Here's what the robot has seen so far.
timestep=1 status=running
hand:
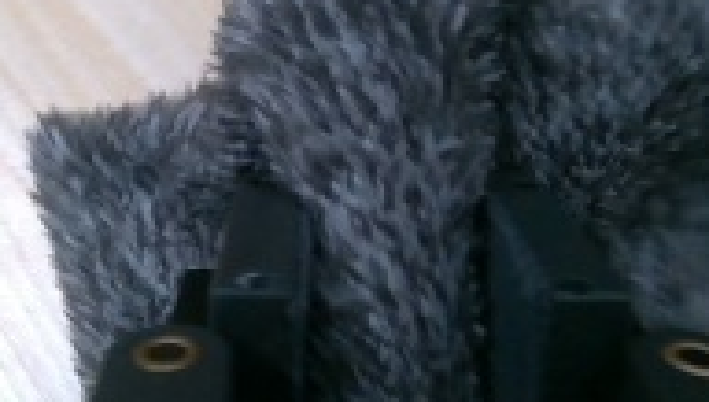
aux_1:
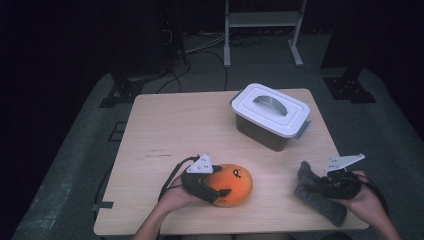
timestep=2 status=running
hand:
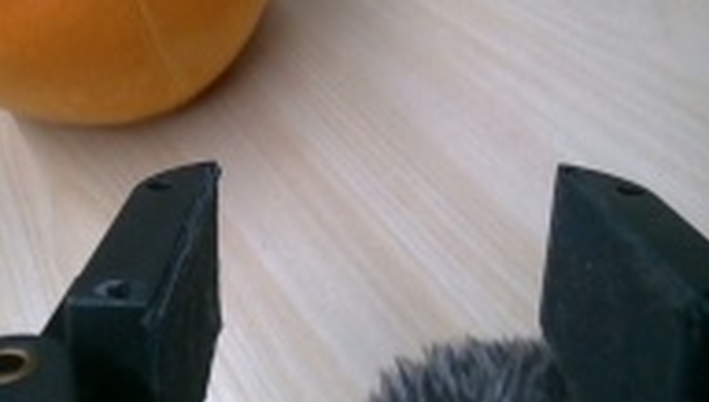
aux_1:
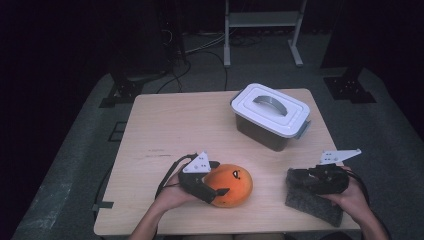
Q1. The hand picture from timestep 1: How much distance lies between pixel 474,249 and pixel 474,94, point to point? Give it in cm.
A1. 1.7 cm.

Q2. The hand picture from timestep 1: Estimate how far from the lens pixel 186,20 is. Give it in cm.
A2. 18.3 cm.

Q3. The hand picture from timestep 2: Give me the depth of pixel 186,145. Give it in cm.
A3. 24.7 cm.

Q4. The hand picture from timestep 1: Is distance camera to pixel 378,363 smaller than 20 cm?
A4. Yep.

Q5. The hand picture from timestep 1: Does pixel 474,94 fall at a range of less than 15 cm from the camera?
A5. Yep.

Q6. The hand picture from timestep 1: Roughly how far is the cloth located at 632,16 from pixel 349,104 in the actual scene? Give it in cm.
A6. 3.5 cm.

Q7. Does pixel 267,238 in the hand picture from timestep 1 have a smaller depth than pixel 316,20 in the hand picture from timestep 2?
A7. Yep.

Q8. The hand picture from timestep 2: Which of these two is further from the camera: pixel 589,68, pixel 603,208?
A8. Pixel 589,68.

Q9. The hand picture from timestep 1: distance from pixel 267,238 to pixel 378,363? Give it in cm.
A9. 1.8 cm.

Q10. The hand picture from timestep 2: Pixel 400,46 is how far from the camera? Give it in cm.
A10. 25.0 cm.

